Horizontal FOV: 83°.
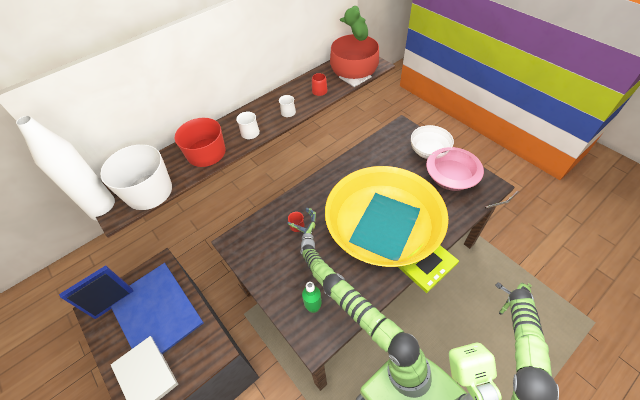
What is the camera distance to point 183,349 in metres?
1.932

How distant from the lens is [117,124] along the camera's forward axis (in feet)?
6.632

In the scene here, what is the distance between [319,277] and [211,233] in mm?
1682

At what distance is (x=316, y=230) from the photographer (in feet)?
7.126

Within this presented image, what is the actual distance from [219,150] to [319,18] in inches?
46.30

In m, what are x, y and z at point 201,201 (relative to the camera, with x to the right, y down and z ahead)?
(-1.070, 0.014, 3.286)

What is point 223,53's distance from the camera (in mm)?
2184

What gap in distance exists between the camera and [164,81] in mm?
2049

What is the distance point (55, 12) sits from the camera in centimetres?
202.1

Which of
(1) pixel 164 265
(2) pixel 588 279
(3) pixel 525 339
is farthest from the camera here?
(2) pixel 588 279

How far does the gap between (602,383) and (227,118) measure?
2.920m

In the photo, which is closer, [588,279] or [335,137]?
[588,279]

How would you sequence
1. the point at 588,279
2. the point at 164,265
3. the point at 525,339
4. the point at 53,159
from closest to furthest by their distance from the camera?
the point at 525,339 → the point at 53,159 → the point at 164,265 → the point at 588,279

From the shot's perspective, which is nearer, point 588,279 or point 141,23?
point 141,23

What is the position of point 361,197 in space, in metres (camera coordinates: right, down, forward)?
(0.260, -0.016, 2.279)

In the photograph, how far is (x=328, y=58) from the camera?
279.1 cm

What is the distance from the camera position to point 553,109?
9.613 feet

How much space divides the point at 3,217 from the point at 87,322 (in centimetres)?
113.6

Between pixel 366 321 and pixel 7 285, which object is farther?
pixel 7 285

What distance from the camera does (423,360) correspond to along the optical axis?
1.412 meters

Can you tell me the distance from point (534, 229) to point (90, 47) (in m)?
3.433

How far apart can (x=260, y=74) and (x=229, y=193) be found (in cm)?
124.6

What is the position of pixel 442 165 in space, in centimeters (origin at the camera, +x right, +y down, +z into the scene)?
(81.5, -22.9, 242.1)
